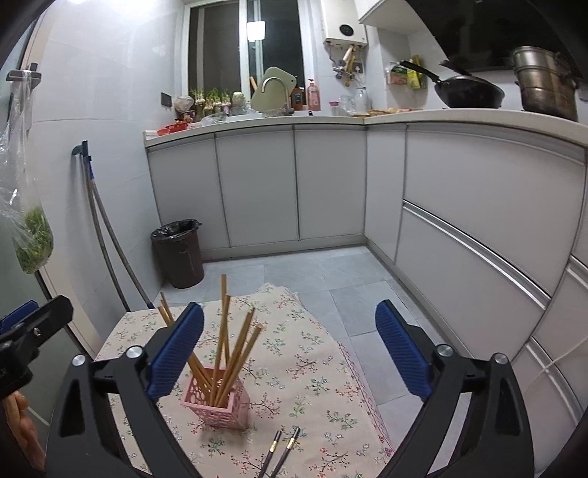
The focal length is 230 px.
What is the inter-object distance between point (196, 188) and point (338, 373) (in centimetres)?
109.5

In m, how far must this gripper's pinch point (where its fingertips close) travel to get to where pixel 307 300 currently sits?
0.87

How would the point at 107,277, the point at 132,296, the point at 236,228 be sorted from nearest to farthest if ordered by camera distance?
the point at 107,277
the point at 132,296
the point at 236,228

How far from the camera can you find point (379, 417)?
283 millimetres

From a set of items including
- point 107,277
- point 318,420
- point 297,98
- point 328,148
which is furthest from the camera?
point 297,98

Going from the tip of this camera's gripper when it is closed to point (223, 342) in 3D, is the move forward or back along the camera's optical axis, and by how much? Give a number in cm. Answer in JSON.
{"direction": "forward", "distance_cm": 15.5}

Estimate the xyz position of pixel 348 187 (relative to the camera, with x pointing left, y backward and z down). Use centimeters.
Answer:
(-32.3, -121.3, -31.1)

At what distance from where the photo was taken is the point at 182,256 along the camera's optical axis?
1014mm

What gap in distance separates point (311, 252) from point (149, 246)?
3.061 ft

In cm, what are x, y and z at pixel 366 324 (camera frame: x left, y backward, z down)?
(-29.8, -80.6, 31.8)

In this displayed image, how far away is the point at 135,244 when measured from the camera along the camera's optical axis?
88.1 centimetres

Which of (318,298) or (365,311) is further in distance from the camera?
(318,298)

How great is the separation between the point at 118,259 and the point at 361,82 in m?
1.92

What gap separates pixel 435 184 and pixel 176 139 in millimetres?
1193

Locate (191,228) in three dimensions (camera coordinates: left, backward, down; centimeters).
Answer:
(52.0, -111.2, -7.8)

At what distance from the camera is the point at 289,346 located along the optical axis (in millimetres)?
429

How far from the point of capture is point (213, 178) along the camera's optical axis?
1105 millimetres

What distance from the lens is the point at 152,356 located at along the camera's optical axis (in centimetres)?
6.6

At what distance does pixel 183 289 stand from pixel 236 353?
95.4cm

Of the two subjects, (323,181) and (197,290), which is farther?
(323,181)

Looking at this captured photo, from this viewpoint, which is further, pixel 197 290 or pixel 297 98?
pixel 297 98

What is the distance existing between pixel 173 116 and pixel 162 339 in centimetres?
174.7

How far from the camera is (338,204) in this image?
49.37 inches

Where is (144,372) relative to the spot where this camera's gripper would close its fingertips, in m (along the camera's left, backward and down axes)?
(0.054, 0.070, 0.010)

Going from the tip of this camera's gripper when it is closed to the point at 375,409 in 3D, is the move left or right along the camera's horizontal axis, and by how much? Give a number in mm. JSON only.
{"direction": "right", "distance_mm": 150}

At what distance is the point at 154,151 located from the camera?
99.1 cm

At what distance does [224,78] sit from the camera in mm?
1403
